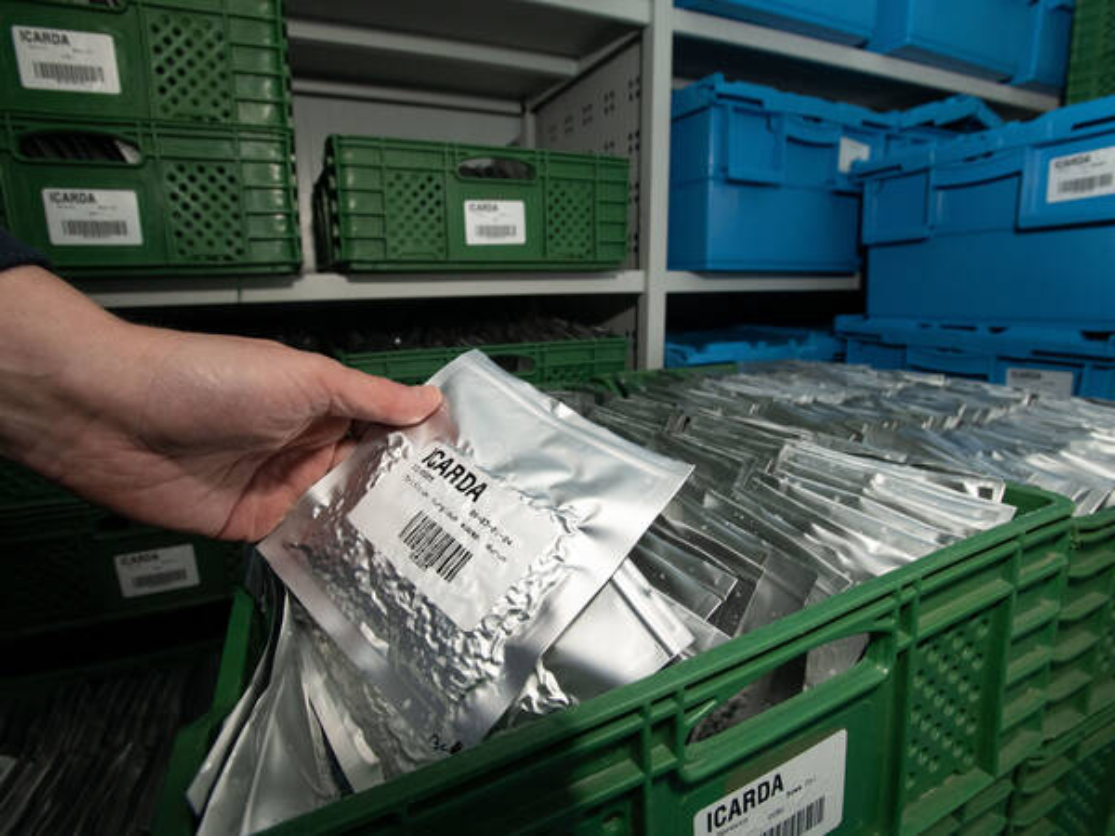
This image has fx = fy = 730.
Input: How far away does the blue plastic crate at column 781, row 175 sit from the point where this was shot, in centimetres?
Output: 88.2 cm
